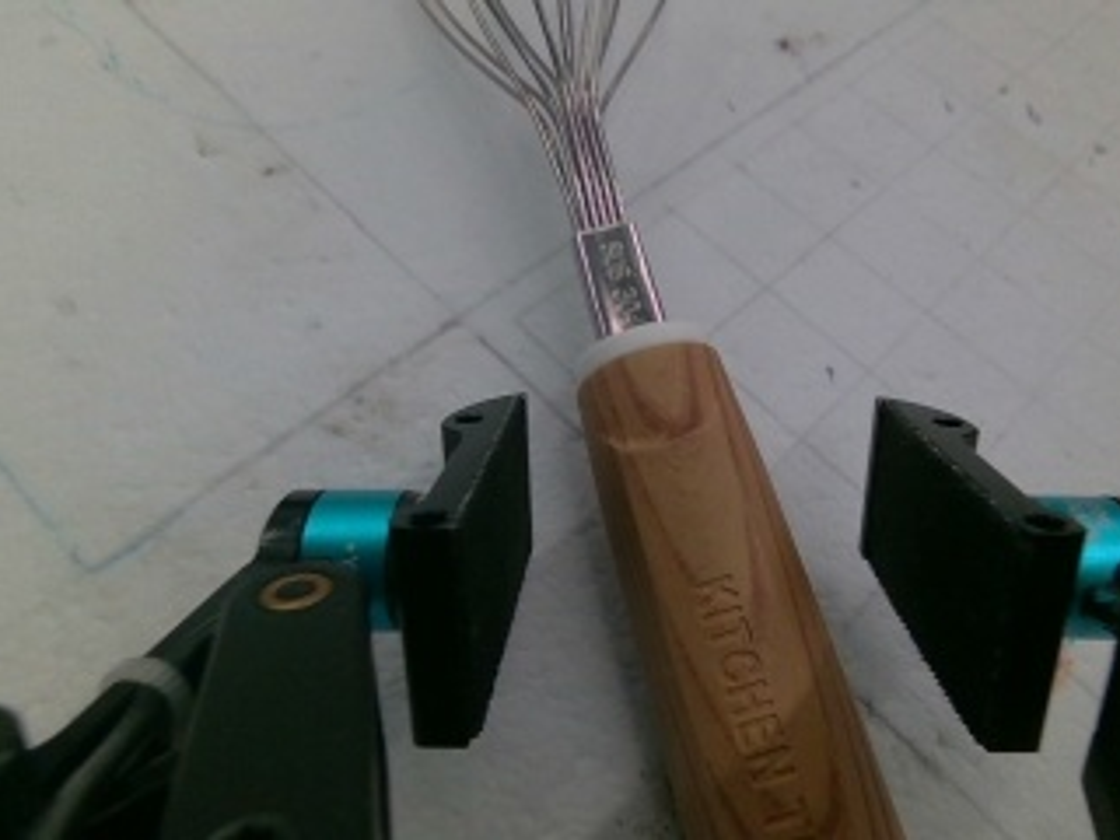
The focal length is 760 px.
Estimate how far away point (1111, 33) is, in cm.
19.6
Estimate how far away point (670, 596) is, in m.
0.09
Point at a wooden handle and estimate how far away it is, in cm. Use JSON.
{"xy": [771, 771], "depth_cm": 8.5}
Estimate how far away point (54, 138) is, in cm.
13.7
